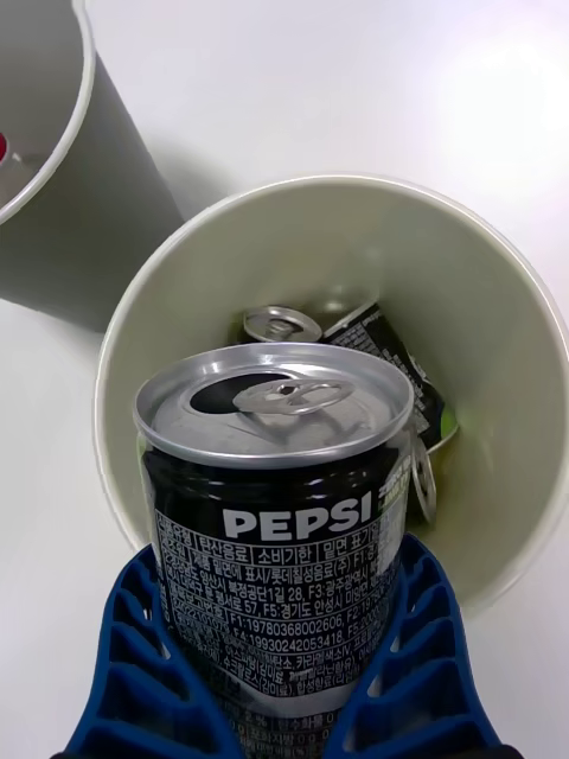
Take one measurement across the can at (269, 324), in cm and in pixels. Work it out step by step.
Actual size ≈ 5.0 cm
Edges: (242, 324), (317, 324)
Size in the image = 317 - 242 = 75 px
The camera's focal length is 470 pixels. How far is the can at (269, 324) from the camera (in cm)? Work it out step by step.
Depth = focal length × actual size / size in the image = 470 × 5.0 / 75 = 31.3 cm
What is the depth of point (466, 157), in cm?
44.6
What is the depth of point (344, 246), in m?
0.264
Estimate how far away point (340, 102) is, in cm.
47.8
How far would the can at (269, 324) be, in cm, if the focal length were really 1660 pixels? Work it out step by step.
Depth = focal length × actual size / size in the image = 1660 × 5.0 / 75 = 110.7 cm
